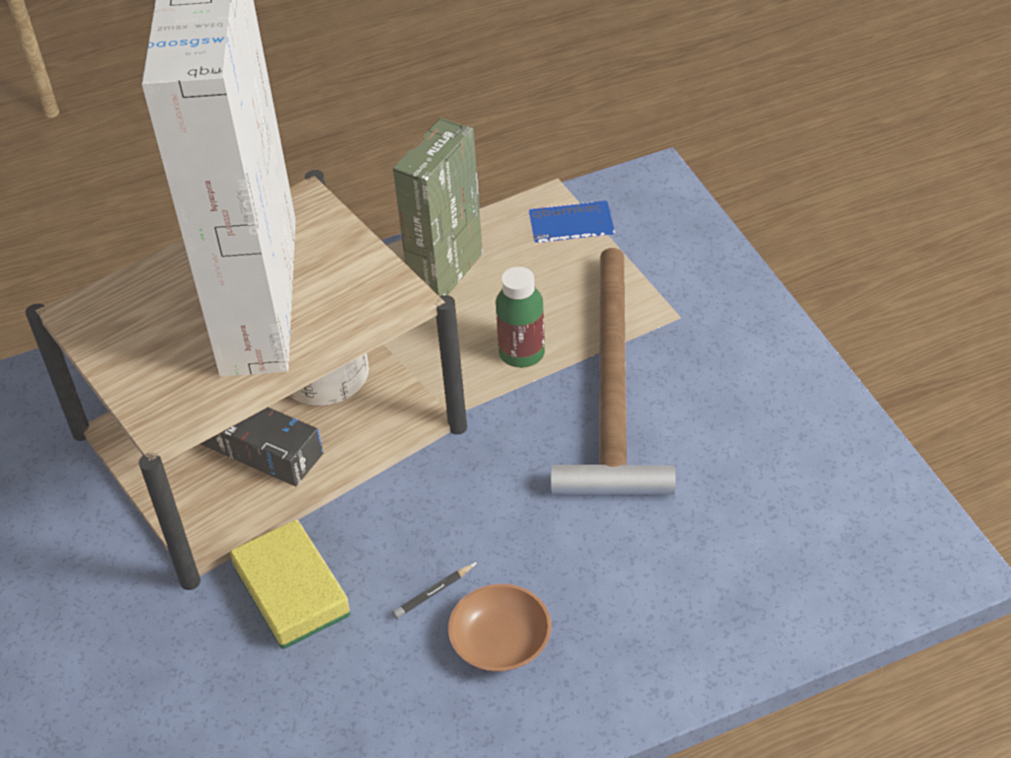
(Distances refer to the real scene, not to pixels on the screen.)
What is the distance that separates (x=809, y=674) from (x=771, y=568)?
0.352 ft

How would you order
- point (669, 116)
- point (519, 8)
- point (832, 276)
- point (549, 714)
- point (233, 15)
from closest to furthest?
point (233, 15) < point (549, 714) < point (832, 276) < point (669, 116) < point (519, 8)

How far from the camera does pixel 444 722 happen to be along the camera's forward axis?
1.262 metres

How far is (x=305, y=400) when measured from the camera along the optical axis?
147.7 centimetres

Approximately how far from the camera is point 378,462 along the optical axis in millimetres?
1436

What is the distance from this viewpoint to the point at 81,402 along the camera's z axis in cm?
151.8

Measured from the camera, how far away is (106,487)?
144.4cm

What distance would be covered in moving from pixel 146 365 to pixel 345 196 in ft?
4.959

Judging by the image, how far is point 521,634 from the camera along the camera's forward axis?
4.300 feet

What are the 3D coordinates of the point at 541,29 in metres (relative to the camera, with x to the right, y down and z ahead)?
(0.072, -0.697, 3.111)

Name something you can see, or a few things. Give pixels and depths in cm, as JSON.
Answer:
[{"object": "box", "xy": [439, 205], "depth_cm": 150.6}]

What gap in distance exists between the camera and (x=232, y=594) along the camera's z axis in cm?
135.6

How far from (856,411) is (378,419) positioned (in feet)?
1.471

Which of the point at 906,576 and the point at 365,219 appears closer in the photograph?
the point at 906,576

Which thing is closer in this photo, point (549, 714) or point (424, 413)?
point (549, 714)

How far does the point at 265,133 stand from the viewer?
127.0 centimetres

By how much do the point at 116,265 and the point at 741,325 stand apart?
4.827 feet

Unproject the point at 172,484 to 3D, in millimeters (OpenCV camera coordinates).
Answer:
(-305, 96, 1430)
